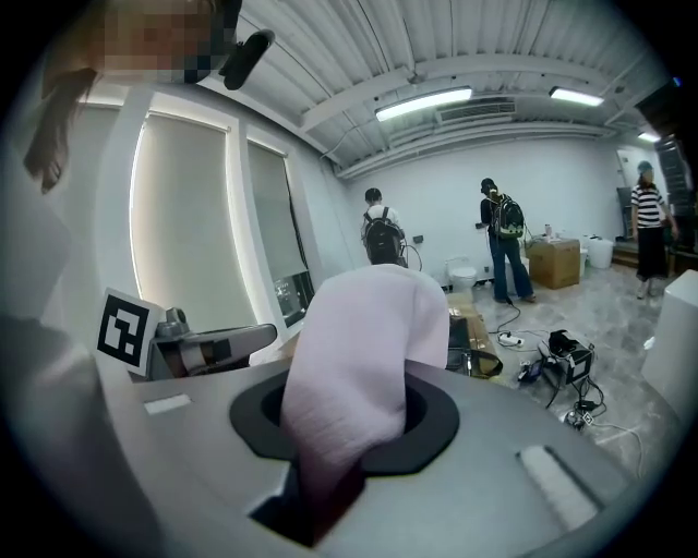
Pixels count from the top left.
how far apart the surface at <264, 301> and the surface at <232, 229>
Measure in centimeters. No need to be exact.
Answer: ~65 cm.
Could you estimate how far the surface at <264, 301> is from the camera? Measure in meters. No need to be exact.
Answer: ~1.20 m.
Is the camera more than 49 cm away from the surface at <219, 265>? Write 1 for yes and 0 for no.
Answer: 1
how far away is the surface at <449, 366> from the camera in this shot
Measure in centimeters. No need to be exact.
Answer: ~50 cm.
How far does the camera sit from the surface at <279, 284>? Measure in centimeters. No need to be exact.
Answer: ~178 cm.
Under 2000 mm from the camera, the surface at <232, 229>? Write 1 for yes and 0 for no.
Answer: 1
